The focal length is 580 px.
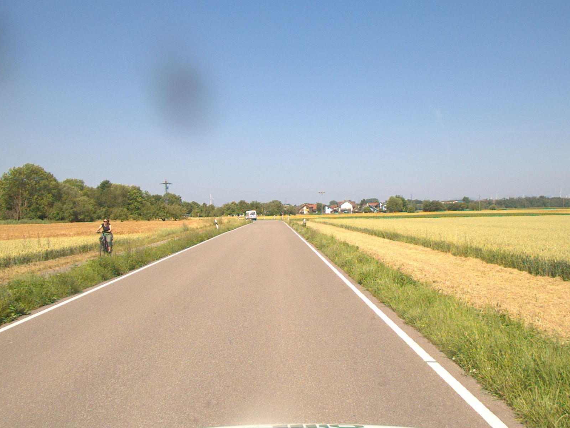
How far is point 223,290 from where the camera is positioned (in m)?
11.1

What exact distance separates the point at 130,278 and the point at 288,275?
3939 mm

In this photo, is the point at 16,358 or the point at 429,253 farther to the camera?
the point at 429,253

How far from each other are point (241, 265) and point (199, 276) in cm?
245

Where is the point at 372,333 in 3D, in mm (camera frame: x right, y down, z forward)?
(1108, 1453, 7333)

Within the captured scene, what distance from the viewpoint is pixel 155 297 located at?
1057 cm

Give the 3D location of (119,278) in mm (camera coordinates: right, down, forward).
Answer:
(-4087, 1528, 14273)

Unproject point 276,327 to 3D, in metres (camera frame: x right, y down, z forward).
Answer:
(-0.10, 1.43, 7.63)

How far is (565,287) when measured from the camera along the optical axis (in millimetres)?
14572

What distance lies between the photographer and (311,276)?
13.7m

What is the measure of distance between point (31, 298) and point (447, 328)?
7098 mm

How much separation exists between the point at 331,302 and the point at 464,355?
158 inches

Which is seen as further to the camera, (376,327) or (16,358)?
(376,327)

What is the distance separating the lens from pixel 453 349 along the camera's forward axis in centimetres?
636

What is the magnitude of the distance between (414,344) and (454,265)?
1379cm

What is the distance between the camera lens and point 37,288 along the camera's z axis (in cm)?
1038

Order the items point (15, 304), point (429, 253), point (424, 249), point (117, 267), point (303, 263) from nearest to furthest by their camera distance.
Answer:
point (15, 304)
point (117, 267)
point (303, 263)
point (429, 253)
point (424, 249)

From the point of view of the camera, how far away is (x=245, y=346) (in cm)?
661

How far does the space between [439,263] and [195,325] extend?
14345 mm

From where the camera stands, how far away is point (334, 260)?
17.9 m

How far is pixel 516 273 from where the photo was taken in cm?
1793

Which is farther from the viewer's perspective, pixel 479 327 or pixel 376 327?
pixel 376 327

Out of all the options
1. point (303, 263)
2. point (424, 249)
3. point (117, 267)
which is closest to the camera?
point (117, 267)
